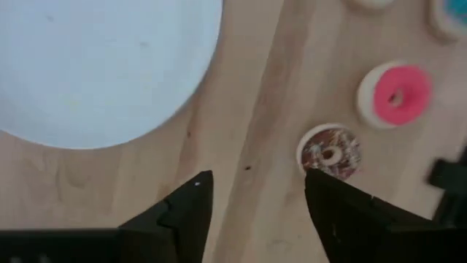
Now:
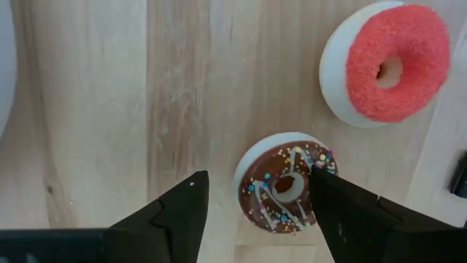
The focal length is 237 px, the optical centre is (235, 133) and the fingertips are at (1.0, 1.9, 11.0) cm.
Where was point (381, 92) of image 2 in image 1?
[391, 108]
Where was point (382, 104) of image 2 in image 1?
[391, 114]
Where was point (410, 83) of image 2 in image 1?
[407, 105]
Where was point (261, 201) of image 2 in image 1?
[315, 158]
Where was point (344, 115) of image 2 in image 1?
[368, 117]
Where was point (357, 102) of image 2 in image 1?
[376, 112]
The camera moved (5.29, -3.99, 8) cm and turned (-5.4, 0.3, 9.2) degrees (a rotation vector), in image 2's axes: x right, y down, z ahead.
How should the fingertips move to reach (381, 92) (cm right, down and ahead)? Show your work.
In image 1: (391, 108)
Lens distortion: small
With the camera's turn undone = (391, 108) rotated by (5.4, -0.3, -9.2) degrees = (384, 60)
Disparity in y = 60 − 92 = -32 px
Pixels from centre = 60 − 133 = -73 px
Depth = (focal length × move down − pixels from centre × move ahead) / disparity = (237 × (-3.99) − (-73) × 8) / (-32) = (-945.63 − (-584)) / (-32) = -361.63 / (-32) = 11.3 cm
Right of the camera = (x − centre x) × depth / focal length = (381 − 235) × 11.3 / 237 = 7.0 cm
Down from the camera = (y − centre y) × depth / focal length = (92 − 133) × 11.3 / 237 = -2.0 cm
From the fingertips = (right, down, depth) − fingertips = (7.0, -2.0, 11.3) − (1.0, 1.9, 11.0) = (6.0, -3.9, 0.3) cm
Between the fingers? no
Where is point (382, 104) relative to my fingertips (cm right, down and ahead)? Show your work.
In image 1: (391, 114)
Lens distortion: small
With the camera's turn undone = (391, 114) rotated by (5.4, -0.3, -9.2) degrees = (385, 66)
Disparity in y = 66 − 104 = -38 px
Pixels from centre = 66 − 133 = -67 px
Depth = (focal length × move down − pixels from centre × move ahead) / disparity = (237 × (-3.99) − (-67) × 8) / (-38) = (-945.63 − (-536)) / (-38) = -409.63 / (-38) = 10.8 cm
Right of the camera = (x − centre x) × depth / focal length = (382 − 235) × 10.8 / 237 = 6.7 cm
Down from the camera = (y − centre y) × depth / focal length = (104 − 133) × 10.8 / 237 = -1.3 cm
From the fingertips = (right, down, depth) − fingertips = (6.7, -1.3, 10.8) − (1.0, 1.9, 11.0) = (5.7, -3.2, -0.2) cm
Between the fingers? no
